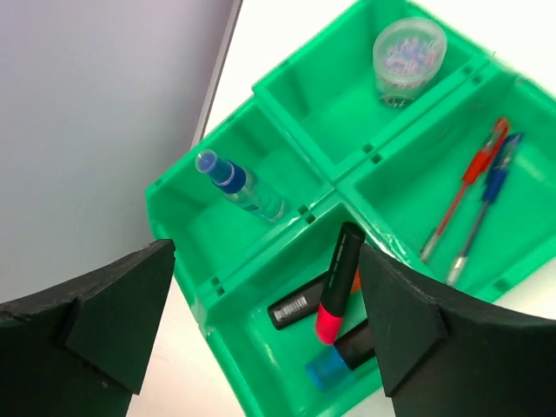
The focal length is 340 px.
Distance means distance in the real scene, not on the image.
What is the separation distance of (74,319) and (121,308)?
0.023 metres

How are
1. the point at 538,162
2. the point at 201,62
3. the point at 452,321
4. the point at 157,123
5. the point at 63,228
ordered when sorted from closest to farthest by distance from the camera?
the point at 452,321
the point at 538,162
the point at 63,228
the point at 157,123
the point at 201,62

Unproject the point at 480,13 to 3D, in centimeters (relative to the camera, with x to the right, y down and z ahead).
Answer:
(19.8, -19.4, 33.0)

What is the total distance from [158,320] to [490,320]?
0.369 ft

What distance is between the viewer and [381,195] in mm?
288

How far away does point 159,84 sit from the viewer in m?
0.395

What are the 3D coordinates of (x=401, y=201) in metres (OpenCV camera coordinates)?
(0.110, -0.009, 0.303)

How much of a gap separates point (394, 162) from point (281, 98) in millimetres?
122

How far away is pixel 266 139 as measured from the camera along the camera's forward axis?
34.2 centimetres

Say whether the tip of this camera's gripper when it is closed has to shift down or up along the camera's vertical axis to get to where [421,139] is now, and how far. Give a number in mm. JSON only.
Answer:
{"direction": "up", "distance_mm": 69}

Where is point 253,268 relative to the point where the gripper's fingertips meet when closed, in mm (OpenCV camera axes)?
(-13, 26, 107)

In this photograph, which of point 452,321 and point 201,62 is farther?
point 201,62

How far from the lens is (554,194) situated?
0.874ft

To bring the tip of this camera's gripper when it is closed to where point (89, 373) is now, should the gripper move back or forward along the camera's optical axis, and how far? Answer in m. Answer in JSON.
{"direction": "back", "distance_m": 0.065}

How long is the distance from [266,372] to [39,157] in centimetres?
26.8

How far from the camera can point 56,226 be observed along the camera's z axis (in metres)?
0.305

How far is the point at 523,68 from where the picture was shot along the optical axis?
302 mm

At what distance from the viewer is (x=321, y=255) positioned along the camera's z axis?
12.32 inches

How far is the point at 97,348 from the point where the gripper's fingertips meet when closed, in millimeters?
76

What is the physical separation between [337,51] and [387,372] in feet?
0.912

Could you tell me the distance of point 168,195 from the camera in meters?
0.324

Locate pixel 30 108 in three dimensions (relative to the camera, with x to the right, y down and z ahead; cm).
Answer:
(-20.0, -8.4, 27.3)

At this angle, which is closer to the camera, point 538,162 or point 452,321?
point 452,321

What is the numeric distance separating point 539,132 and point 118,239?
40.4cm

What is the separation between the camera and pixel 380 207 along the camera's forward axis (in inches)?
11.97

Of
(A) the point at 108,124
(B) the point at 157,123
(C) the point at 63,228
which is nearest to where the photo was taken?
(C) the point at 63,228

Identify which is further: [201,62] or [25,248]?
[201,62]
